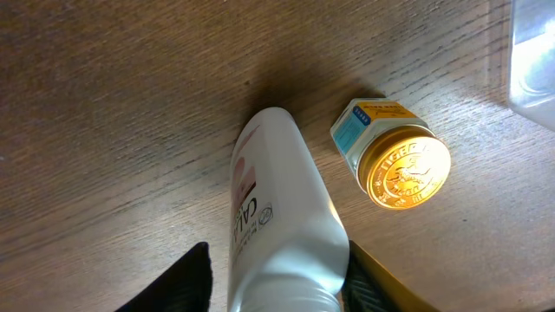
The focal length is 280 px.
Not the pixel distance, the real one: how far is the white squeeze bottle at pixel (290,242) from the small gold-lidded jar at pixel (397,159) in mm? Tell me briefly.
Answer:
Estimated: 65 mm.
How much is the width of the small gold-lidded jar in mm? Tell me briefly.
Answer:
Just about 38 mm.
Guess the length of the small gold-lidded jar. (Unit: mm) Tell me briefly.
Answer:
around 60 mm
Work out whether the small gold-lidded jar or the white squeeze bottle is the more distant one. Tell me briefly.
Answer:
The small gold-lidded jar lies farther out.
